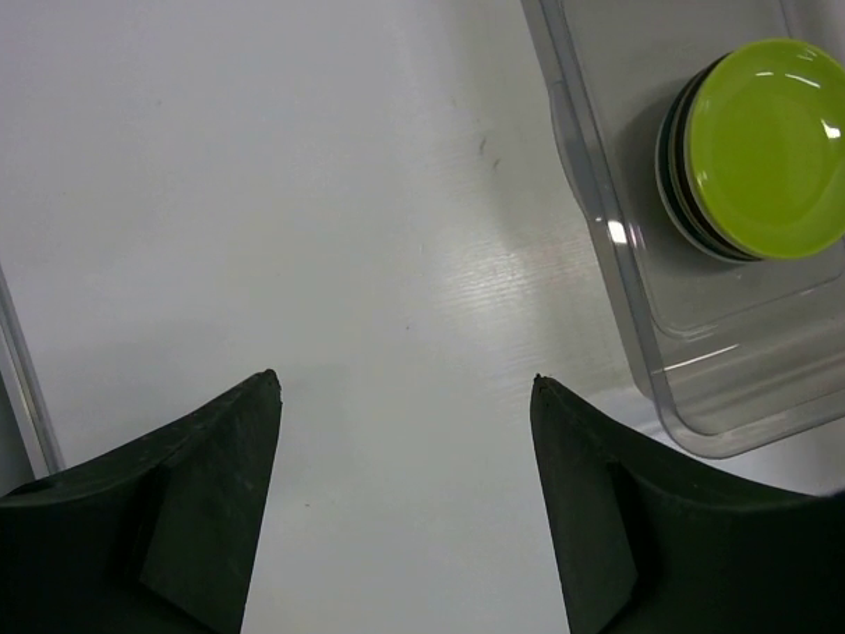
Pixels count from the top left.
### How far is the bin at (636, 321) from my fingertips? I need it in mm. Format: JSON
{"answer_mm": 326}

